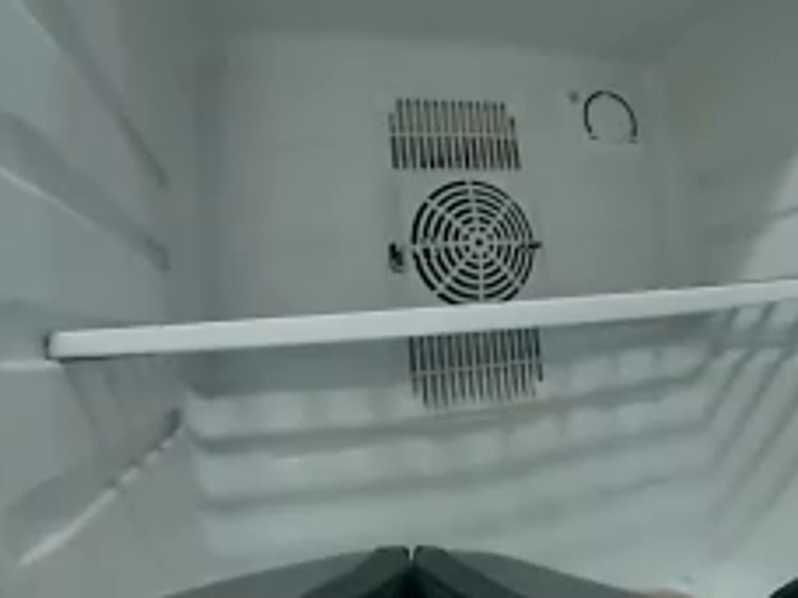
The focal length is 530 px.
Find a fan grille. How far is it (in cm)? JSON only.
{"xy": [477, 246], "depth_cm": 32.0}
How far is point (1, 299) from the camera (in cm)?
9.4
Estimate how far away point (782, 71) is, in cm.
27.0
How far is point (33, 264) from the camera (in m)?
0.109
